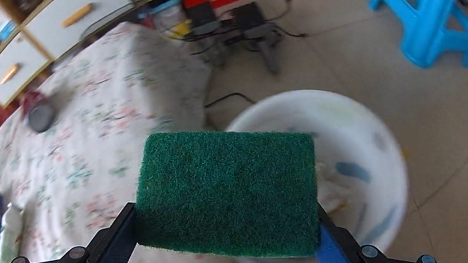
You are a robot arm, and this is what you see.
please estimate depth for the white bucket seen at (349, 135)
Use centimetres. Maybe 23.5 cm.
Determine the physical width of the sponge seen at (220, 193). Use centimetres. Close to 5.5 cm.
